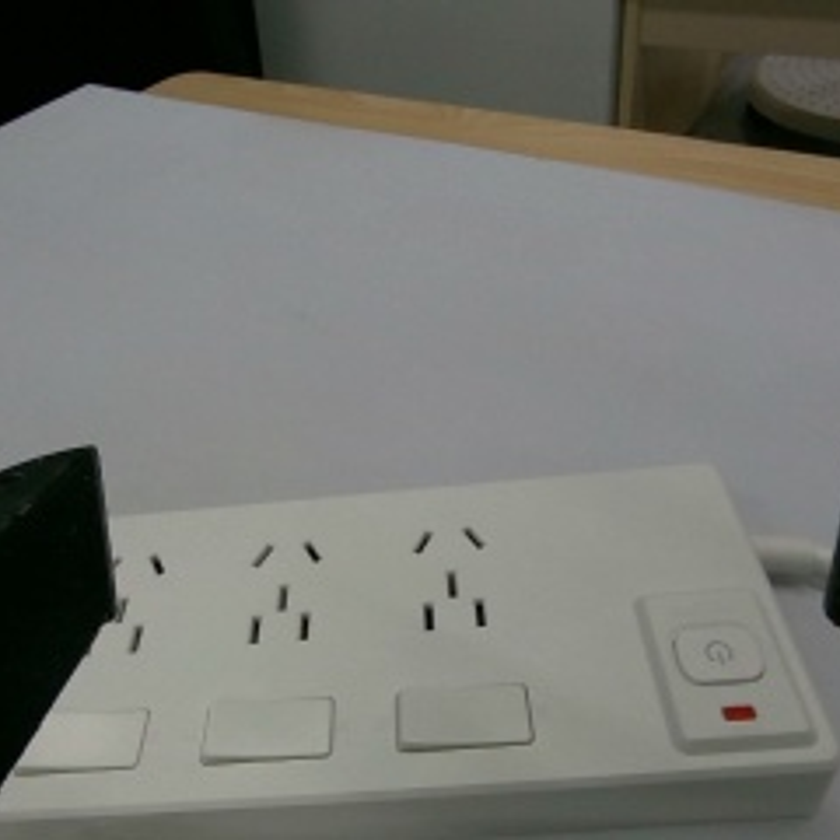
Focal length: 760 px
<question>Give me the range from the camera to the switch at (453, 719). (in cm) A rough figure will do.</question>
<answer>I'd say 17 cm.</answer>
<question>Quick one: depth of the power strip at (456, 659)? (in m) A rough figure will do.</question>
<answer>0.18 m or so.</answer>
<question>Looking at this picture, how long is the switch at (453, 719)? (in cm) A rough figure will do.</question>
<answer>3 cm or so.</answer>
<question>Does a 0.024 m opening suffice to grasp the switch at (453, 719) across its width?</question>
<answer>Yes.</answer>
